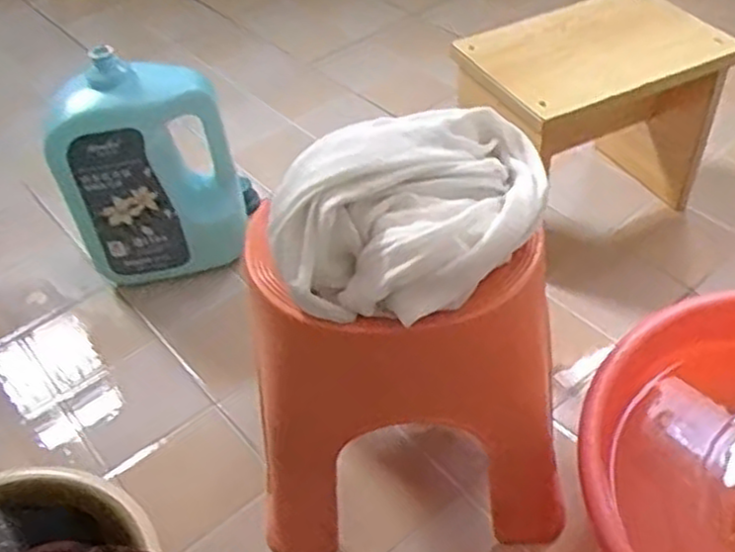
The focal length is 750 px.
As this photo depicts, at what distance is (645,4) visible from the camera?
1.08m

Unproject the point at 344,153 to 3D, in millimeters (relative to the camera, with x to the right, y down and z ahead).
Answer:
(-18, -96, 592)

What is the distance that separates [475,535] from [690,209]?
0.67 meters

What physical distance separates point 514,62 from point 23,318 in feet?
2.67

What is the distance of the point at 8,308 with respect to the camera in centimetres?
114.2

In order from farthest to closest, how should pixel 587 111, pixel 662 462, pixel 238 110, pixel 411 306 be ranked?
pixel 238 110, pixel 587 111, pixel 662 462, pixel 411 306

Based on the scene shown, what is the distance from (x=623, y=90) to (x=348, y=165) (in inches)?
20.17

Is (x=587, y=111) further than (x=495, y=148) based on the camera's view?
Yes

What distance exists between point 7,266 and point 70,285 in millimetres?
141

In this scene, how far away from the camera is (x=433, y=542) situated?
2.708 feet

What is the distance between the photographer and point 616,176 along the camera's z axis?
48.44 inches

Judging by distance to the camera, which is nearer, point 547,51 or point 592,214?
point 547,51

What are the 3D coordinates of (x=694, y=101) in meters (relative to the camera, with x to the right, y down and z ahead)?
(0.471, -0.252, 1.087)

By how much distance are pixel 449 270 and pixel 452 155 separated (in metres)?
0.11

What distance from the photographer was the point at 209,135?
40.64 inches

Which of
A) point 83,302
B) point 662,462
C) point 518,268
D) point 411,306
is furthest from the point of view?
point 83,302

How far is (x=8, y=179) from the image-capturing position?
129.0 centimetres

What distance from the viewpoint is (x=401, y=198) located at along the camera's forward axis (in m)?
0.61

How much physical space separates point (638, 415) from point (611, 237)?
0.41 meters

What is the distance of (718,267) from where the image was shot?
1.13m

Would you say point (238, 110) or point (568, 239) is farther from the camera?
point (238, 110)

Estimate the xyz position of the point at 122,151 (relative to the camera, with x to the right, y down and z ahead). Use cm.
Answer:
(-31.2, -15.8, 95.7)

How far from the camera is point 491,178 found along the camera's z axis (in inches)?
25.58
